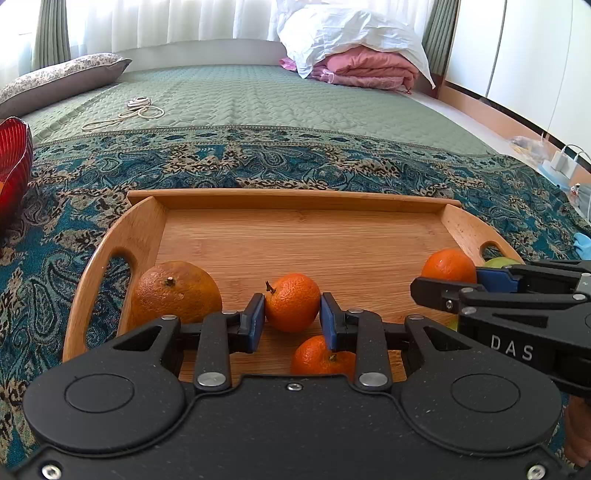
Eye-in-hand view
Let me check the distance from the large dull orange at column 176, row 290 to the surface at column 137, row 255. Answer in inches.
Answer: 3.1 inches.
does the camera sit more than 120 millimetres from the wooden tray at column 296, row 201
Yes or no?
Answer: Yes.
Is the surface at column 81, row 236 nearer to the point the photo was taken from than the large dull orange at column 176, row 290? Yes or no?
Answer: No.
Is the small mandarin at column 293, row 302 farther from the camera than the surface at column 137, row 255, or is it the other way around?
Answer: The surface at column 137, row 255.
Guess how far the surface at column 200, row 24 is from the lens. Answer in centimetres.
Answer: 104.8 centimetres.
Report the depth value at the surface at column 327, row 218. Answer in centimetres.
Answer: 26.4 centimetres.
